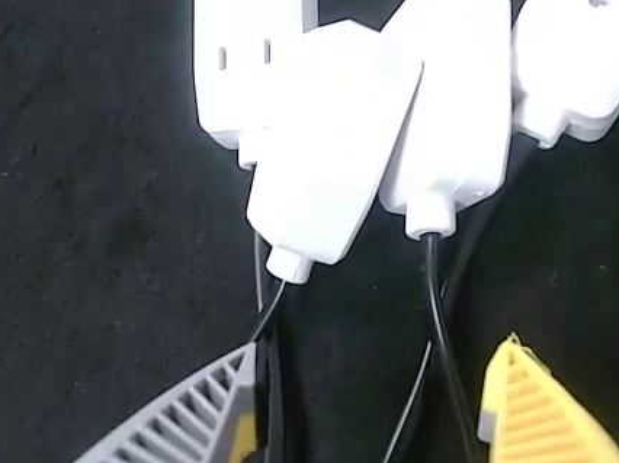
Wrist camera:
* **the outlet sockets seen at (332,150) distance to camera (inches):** 5.7
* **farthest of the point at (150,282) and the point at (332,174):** point at (150,282)
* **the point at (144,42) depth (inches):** 8.1
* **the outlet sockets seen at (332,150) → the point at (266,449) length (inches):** 2.8
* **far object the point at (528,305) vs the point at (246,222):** point at (246,222)
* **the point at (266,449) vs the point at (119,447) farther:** point at (266,449)
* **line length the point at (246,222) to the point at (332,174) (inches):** 1.5
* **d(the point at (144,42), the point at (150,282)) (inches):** 3.0
